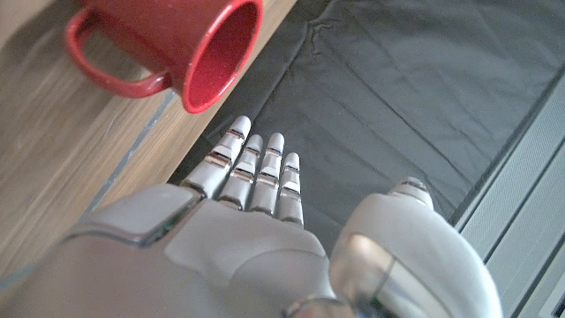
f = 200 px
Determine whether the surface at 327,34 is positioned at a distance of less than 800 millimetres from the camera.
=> Yes
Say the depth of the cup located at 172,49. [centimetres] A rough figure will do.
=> About 10 centimetres
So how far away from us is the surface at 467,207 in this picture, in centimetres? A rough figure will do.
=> About 72 centimetres
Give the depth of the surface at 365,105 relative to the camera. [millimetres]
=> About 607 millimetres
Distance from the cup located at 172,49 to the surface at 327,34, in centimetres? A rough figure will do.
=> About 57 centimetres
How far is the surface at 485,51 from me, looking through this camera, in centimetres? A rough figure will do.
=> About 65 centimetres
